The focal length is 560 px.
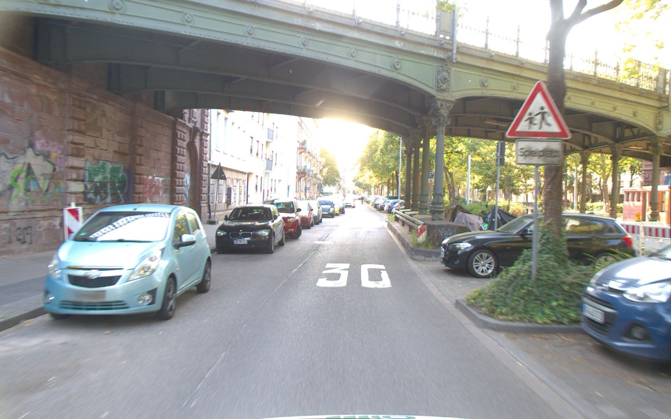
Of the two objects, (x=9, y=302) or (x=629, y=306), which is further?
(x=9, y=302)

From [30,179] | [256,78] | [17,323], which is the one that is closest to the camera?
[17,323]

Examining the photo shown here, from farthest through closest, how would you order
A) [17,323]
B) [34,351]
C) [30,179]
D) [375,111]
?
[375,111]
[30,179]
[17,323]
[34,351]

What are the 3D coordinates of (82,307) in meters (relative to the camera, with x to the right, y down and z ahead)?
(-3.19, 1.20, 6.97)

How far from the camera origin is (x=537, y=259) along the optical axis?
7961 millimetres

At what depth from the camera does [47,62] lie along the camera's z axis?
14.4 metres

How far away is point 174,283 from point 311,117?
784 inches

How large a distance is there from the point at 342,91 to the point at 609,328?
605 inches

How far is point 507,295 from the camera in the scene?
7582 millimetres

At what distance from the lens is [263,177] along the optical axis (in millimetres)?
50401

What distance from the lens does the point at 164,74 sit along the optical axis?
19.9 meters

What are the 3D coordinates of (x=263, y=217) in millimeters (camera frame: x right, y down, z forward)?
(-2757, 387, 20110)

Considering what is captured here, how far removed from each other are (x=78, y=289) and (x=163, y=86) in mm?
14086

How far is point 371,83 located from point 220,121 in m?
13.5

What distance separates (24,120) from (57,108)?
1.39 meters

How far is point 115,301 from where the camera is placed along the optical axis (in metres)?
7.03

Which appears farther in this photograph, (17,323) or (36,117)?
(36,117)

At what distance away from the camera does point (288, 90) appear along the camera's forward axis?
22615mm

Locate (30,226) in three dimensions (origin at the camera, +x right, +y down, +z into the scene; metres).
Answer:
(-7.27, 0.46, 13.20)

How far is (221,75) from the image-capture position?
17557 mm

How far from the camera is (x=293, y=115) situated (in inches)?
1047

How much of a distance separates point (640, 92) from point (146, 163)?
20.6 metres
